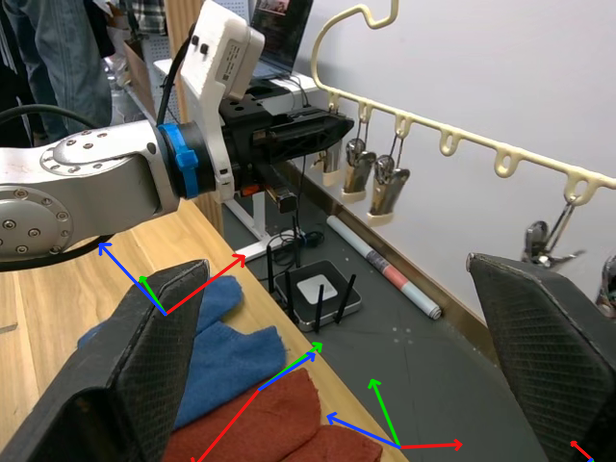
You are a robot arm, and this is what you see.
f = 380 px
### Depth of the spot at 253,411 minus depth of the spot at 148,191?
approx. 9.1 centimeters

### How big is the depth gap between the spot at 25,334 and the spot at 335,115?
approx. 9.9 centimeters

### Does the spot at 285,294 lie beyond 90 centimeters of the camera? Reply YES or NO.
YES

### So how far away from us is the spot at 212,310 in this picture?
approx. 41.0 centimeters

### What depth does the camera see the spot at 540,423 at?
approx. 7.5 centimeters

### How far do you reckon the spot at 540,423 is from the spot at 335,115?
approx. 24.9 centimeters

